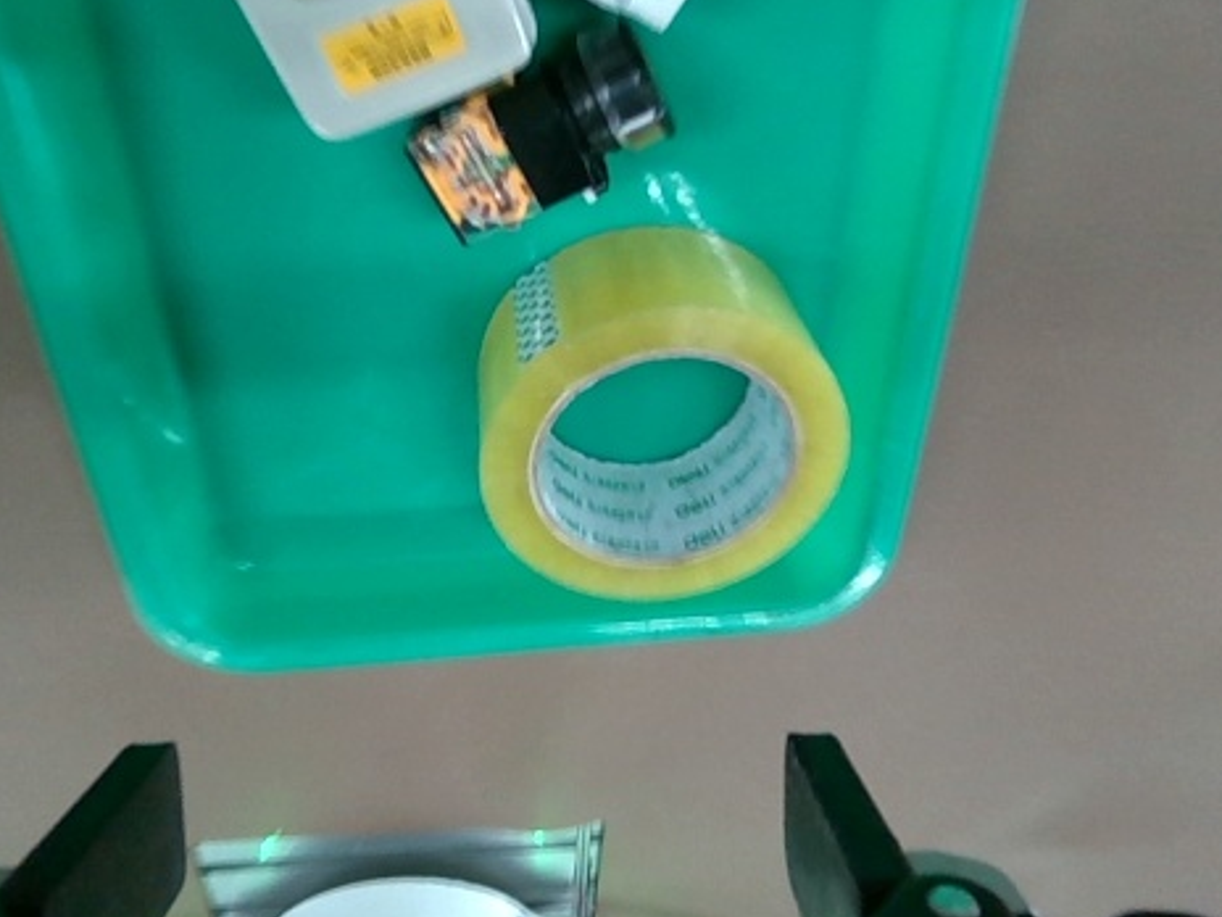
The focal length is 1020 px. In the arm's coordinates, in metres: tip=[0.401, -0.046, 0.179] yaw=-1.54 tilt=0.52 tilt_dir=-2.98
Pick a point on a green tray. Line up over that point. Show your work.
Green tray: at (262, 309)
Spot straight below the gripper: (472, 244)
Gap right in the image ≈ -0.067 m
Gap up in the image ≈ -0.018 m
Image right, in the arm's axes = (cos(yaw), sin(yaw)) = (cos(-1.54), sin(-1.54)) = (0.031, -1.000)
Image up, in the arm's axes = (-sin(yaw), cos(yaw)) = (1.000, 0.031)
Move = gap right × image right + gap up × image up = -0.067 × (0.031, -1.000) + (-0.018) × (1.000, 0.031) = (-0.020, 0.066) m
New position = tip + move = (0.401, -0.046) + (-0.020, 0.066) = (0.381, 0.020) m
Length of the move = √((-0.020)² + 0.066²) = 0.069 m
Lined up before moving (within 0.02 m)? 0.069 ≥ 0.02, so no
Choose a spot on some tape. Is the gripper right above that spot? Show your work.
Tape: at (688, 525)
Spot straight below the gripper: (472, 244)
Gap right in the image ≈ 0.065 m
Gap up in the image ≈ -0.091 m
Image right, in the arm's axes = (cos(yaw), sin(yaw)) = (cos(-1.54), sin(-1.54)) = (0.031, -1.000)
Image up, in the arm's axes = (-sin(yaw), cos(yaw)) = (1.000, 0.031)
Move = gap right × image right + gap up × image up = 0.065 × (0.031, -1.000) + (-0.091) × (1.000, 0.031) = (-0.089, -0.068) m
New position = tip + move = (0.401, -0.046) + (-0.089, -0.068) = (0.312, -0.114) m
Length of the move = √((-0.089)² + (-0.068)²) = 0.112 m
Lined up (within 0.02 m)? 0.112 ≥ 0.02, so no
